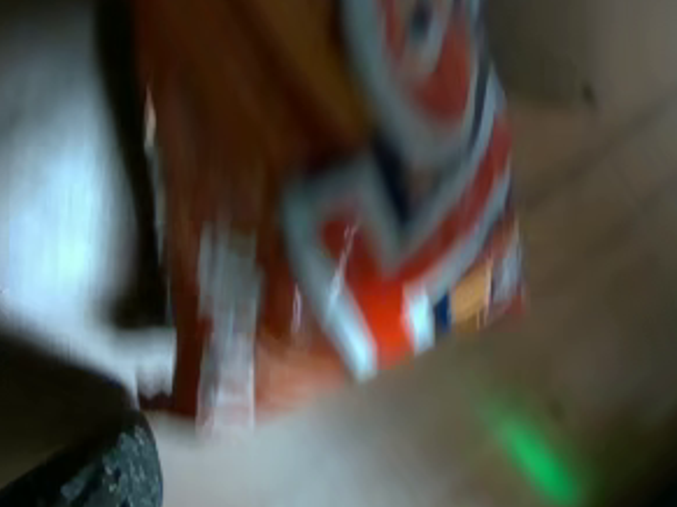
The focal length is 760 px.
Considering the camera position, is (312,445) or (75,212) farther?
(312,445)

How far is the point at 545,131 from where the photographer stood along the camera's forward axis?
11.6 cm

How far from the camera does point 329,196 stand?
0.234 ft

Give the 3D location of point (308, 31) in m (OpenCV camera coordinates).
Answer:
(-0.002, -0.019, 0.065)

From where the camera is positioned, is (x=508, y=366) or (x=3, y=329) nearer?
(x=3, y=329)

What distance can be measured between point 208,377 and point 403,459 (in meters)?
0.070

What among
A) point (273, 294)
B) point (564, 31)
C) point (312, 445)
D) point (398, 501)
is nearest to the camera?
point (273, 294)

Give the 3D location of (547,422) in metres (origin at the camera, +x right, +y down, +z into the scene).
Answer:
(0.048, 0.038, 0.169)

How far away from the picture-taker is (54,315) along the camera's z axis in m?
0.092

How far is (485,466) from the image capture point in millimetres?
165

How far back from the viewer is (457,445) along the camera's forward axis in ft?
0.503

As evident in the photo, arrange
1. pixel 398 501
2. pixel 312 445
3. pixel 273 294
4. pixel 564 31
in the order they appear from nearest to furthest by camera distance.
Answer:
pixel 273 294, pixel 564 31, pixel 312 445, pixel 398 501

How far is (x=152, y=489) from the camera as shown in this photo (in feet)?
0.345

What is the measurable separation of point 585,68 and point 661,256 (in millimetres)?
62

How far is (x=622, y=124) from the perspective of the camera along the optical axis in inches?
4.90

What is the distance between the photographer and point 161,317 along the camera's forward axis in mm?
100

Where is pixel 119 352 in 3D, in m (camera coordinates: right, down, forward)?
(-0.026, 0.012, 0.099)

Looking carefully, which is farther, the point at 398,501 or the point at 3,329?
the point at 398,501

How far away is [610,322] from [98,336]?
10.8 centimetres

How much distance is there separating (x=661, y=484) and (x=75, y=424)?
7.67 inches

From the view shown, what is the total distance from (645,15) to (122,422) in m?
0.096

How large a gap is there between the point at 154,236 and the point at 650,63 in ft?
0.276

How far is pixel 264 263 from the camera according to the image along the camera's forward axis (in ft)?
0.247
